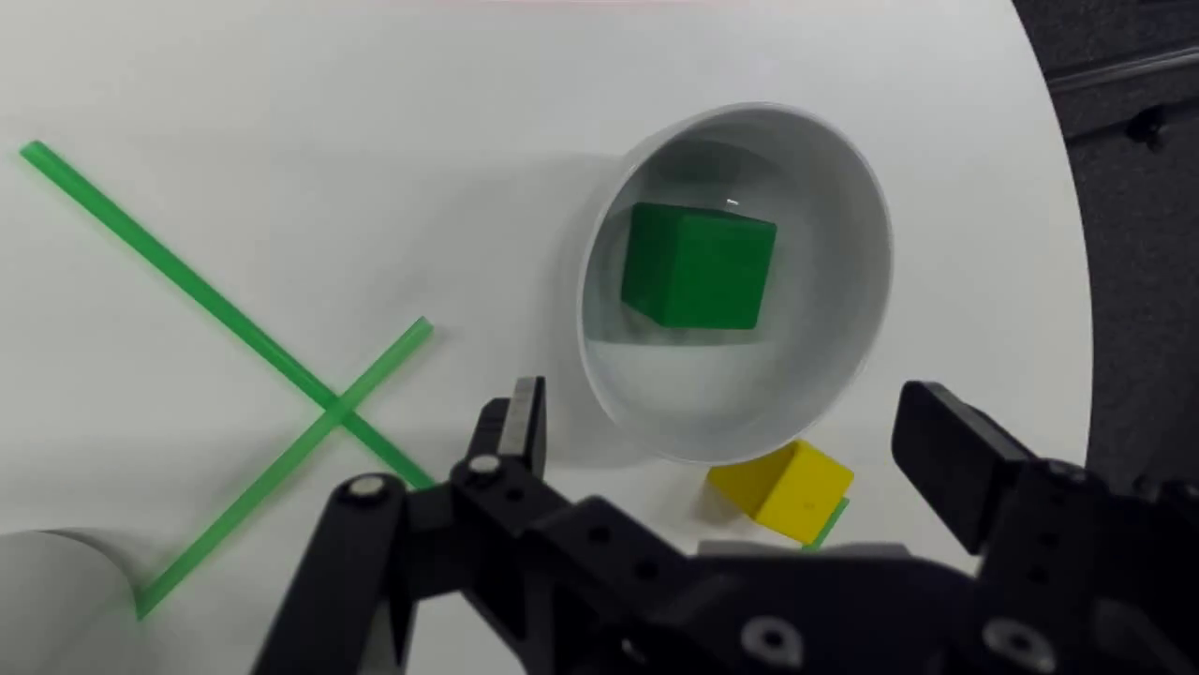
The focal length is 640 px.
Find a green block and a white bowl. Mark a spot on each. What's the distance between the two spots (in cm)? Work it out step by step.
Green block: pixel (720, 272), depth ≈ 28.8 cm
White bowl: pixel (716, 404), depth ≈ 34.9 cm
Gap across the image ≈ 6.7 cm
Depth gap = 34.9 − 28.8 = 6.1 cm
Straight-line distance = √(gap across the image² + depth gap²) = √(6.7² + 6.1²) = 9.1 cm
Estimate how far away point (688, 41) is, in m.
0.314
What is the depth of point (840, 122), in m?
0.356
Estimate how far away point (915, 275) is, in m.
0.405
